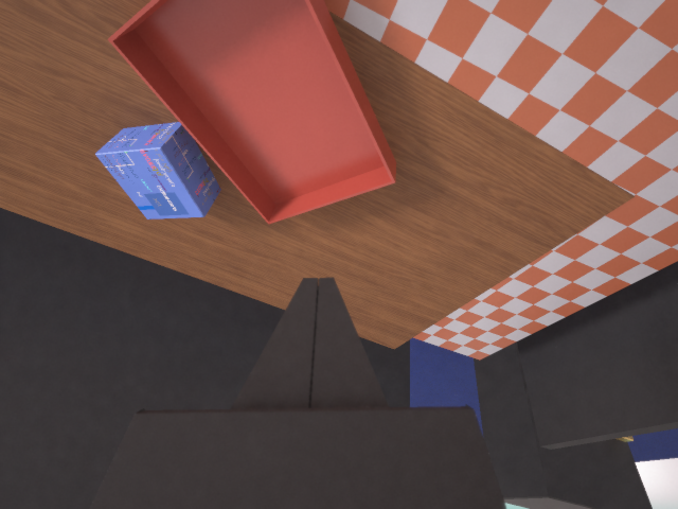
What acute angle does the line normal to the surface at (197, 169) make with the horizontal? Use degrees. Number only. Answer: 0
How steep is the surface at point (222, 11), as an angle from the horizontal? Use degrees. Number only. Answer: 0
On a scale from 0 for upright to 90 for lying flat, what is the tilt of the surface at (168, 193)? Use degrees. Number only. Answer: 90
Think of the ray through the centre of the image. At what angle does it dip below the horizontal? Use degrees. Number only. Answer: 41
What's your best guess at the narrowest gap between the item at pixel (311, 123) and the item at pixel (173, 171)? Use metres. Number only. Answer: 0.020
